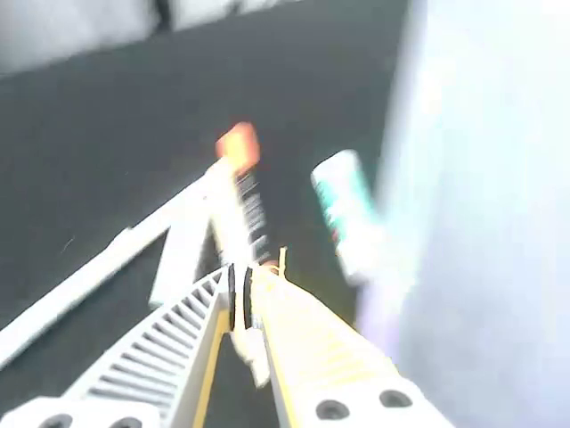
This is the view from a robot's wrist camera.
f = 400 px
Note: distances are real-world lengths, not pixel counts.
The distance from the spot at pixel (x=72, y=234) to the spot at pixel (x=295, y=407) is 208 millimeters.
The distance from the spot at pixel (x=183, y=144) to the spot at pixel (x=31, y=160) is 110 millimeters.
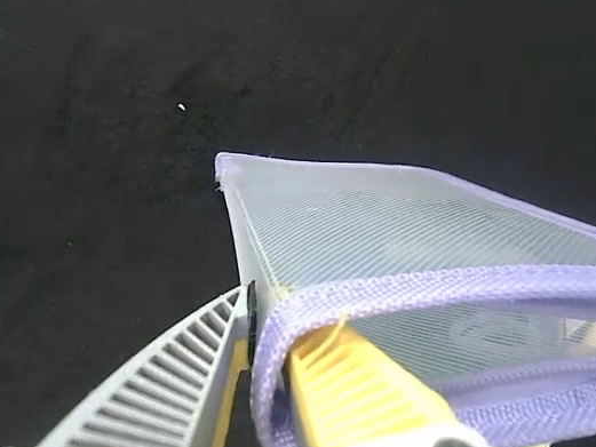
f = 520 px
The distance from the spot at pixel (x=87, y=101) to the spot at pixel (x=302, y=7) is 152 millimeters.
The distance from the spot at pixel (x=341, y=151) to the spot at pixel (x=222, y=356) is 222 millimeters.
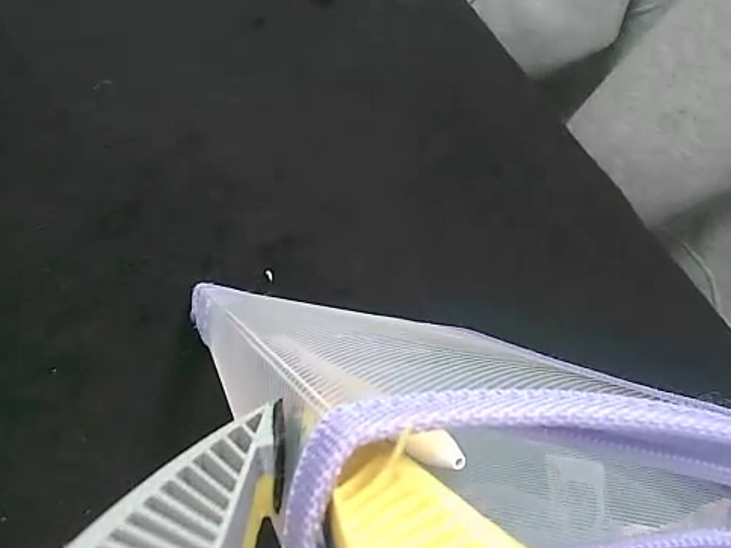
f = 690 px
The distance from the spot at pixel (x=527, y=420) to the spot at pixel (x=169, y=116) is 273 millimeters.
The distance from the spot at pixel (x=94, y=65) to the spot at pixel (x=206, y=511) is 289 millimeters.
